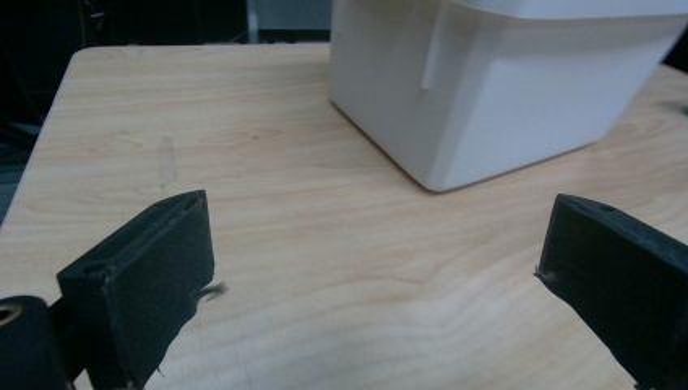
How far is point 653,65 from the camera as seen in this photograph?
0.919 feet

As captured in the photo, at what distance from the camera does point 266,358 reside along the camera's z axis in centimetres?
14.8

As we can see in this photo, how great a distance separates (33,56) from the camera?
1129 mm

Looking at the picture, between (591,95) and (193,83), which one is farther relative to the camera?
(193,83)

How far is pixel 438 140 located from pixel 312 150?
98mm

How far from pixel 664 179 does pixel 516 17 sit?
0.775 ft

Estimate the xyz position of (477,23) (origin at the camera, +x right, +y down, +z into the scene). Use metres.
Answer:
(0.064, -0.083, 0.169)

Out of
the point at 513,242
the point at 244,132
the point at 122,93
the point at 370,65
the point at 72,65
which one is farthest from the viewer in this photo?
the point at 72,65

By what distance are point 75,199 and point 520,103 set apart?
0.893 feet

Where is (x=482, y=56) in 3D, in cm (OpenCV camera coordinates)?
(7.0, -7.1, 17.8)

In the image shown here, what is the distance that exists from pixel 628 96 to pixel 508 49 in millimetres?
193

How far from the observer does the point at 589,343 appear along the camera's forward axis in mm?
169

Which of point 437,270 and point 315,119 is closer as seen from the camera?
point 437,270

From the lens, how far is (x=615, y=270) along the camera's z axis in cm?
7.0

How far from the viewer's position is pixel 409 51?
20.9 centimetres

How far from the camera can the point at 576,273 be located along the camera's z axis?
3.11 inches

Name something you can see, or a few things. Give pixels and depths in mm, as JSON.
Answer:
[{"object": "box", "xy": [502, 80], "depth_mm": 194}]

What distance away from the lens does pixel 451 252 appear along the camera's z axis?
0.204m
